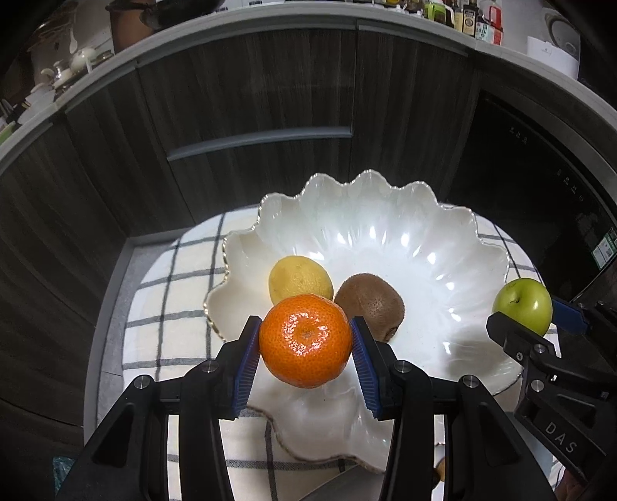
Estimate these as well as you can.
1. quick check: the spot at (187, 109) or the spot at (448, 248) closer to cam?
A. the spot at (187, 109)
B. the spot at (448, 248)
B. the spot at (448, 248)
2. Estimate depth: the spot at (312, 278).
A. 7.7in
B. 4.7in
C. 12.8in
A. 7.7in
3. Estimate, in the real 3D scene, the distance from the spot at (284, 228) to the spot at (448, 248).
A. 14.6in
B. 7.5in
B. 7.5in
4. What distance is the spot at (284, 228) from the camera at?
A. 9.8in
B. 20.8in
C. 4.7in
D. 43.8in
A. 9.8in
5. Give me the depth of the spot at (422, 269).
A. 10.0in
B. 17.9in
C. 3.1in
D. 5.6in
A. 10.0in
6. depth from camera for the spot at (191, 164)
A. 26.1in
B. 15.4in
A. 26.1in
